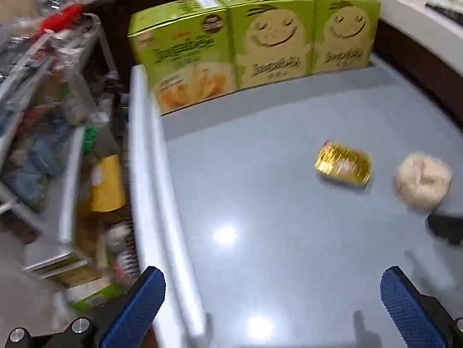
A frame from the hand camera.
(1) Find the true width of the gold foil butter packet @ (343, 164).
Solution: 50 mm
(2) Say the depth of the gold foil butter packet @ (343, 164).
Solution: 229 mm
